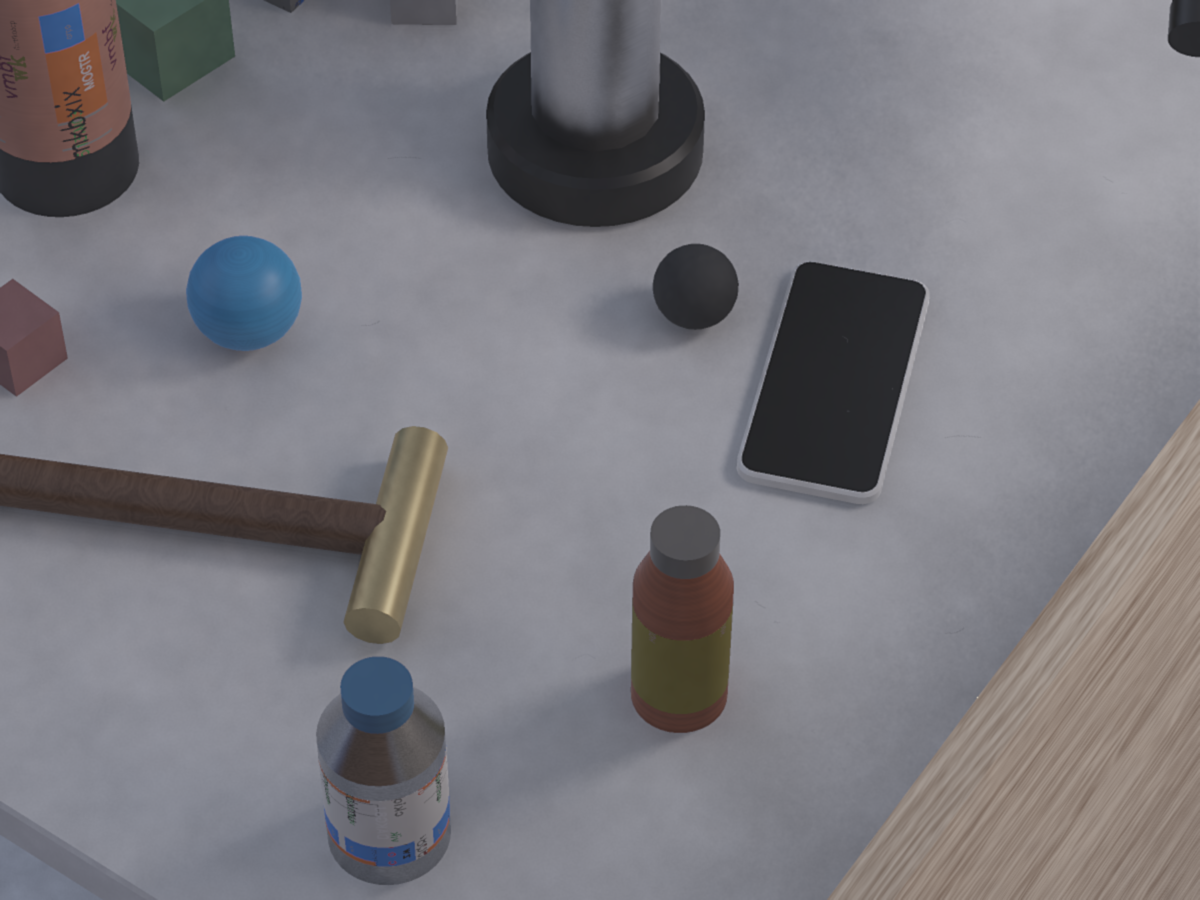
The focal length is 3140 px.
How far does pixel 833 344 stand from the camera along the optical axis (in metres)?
1.554

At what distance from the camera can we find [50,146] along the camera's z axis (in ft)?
5.184

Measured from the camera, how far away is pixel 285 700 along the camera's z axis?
1424mm

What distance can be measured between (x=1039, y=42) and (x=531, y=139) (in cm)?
29.8

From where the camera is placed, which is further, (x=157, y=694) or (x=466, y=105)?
(x=466, y=105)

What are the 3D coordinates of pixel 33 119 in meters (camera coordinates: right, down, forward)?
(-0.282, -0.165, 1.566)

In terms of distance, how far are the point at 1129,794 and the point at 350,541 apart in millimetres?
381

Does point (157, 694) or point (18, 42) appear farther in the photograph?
point (18, 42)

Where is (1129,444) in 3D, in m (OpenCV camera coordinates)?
(0.257, -0.003, 1.524)

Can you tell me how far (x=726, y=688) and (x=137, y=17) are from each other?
0.503 m

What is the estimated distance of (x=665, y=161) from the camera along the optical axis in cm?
159.9

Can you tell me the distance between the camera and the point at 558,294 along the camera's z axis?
158.6 centimetres

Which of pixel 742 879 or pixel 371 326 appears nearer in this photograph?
pixel 742 879

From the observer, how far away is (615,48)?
1.550 m

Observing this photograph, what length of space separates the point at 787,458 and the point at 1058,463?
132 mm

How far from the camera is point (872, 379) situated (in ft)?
5.049

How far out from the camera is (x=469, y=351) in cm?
156.1
